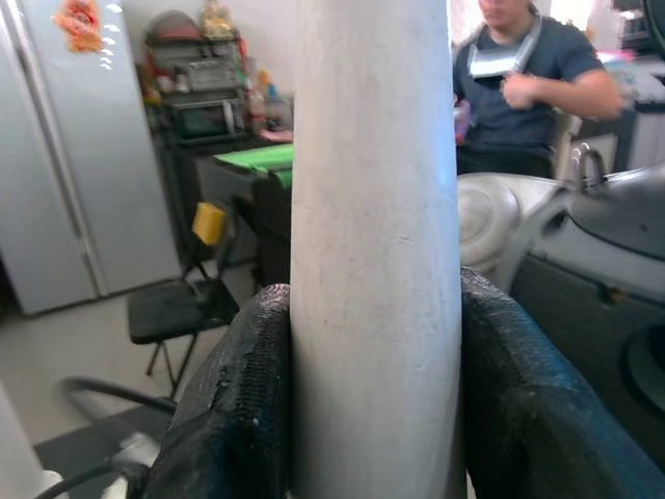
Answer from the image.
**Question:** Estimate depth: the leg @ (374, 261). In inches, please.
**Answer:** Approximately 3 inches.

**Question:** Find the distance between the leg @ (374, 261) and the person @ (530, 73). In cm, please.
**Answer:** Roughly 115 centimeters in a straight line.

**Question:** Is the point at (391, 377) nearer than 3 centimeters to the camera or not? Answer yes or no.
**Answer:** No

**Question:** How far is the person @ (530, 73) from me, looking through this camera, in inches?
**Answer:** Around 40 inches.

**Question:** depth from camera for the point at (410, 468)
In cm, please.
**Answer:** Maybe 7 centimeters.

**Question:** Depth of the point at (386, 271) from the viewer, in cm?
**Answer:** It's roughly 7 centimeters from the lens.

